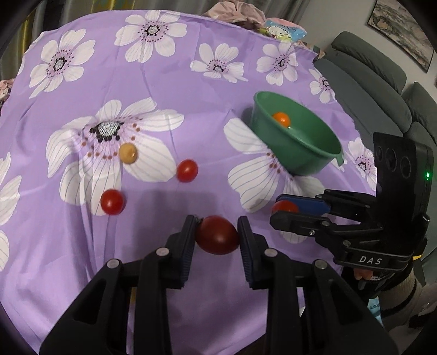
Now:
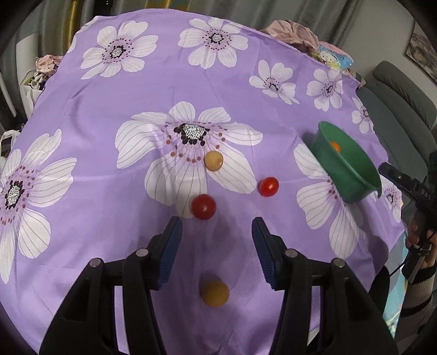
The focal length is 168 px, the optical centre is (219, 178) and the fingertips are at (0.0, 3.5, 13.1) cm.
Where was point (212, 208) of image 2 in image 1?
[119, 201]
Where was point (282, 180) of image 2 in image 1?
[211, 161]
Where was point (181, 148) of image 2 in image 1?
[98, 147]
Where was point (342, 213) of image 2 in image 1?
[289, 189]
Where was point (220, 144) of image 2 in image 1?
[135, 135]
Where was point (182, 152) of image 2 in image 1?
[98, 151]
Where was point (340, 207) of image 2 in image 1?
[285, 182]
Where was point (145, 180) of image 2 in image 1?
[60, 184]
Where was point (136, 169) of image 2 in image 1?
[57, 176]
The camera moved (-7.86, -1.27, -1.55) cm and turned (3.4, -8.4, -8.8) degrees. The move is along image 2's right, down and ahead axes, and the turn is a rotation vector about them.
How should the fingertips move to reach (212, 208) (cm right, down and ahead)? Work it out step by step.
Match in image 1: (119, 201)
Lens distortion: too large to triangulate
Depth by eye ≈ 17.6 cm
Right of the camera = (x - centre x) × depth / focal length = (212 - 219) × 17.6 / 168 = -0.7 cm
Down from the camera = (y - centre y) × depth / focal length = (208 - 178) × 17.6 / 168 = 3.1 cm
From the fingertips = (right, down, depth) - fingertips = (-0.7, 3.1, 17.6) - (0.0, 3.5, 13.1) = (-0.7, -0.4, 4.5) cm
Between the fingers? no
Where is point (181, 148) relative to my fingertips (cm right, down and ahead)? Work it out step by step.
Match in image 1: (98, 147)
Lens distortion: too large to triangulate
Depth by eye ≈ 22.4 cm
Right of the camera ≈ -5.2 cm
Down from the camera ≈ -4.2 cm
From the fingertips = (right, down, depth) - fingertips = (-5.2, -4.2, 22.4) - (0.0, 3.5, 13.1) = (-5.2, -7.7, 9.3) cm
Between the fingers? no
